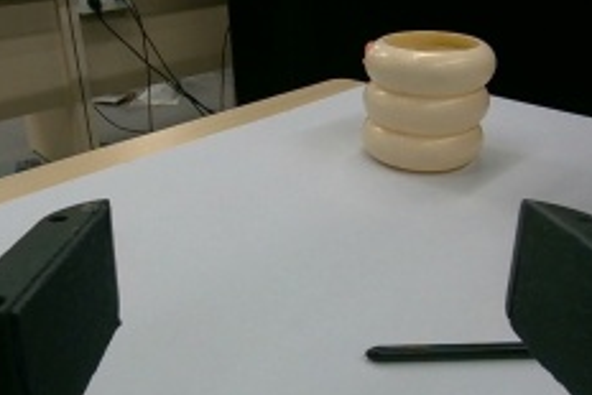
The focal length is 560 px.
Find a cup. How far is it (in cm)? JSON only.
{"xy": [432, 67], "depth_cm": 41.3}
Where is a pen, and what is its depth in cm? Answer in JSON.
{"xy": [468, 352], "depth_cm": 27.1}
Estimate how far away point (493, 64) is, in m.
0.434
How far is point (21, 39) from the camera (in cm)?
160.2
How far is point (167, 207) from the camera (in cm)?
41.3
